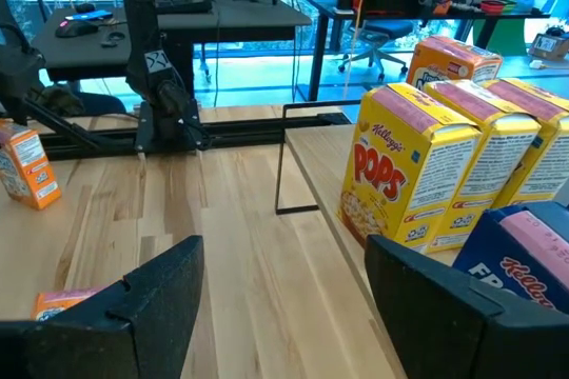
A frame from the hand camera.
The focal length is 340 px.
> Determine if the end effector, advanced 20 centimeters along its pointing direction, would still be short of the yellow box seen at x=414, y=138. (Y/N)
N
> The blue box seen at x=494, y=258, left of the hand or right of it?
Right, that's it.
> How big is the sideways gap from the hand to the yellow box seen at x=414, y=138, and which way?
Looks like 8.6 centimeters right.
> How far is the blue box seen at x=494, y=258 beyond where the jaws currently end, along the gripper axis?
3.1 centimeters from the fingertips.
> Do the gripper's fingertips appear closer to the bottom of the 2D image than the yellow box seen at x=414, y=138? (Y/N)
Y.
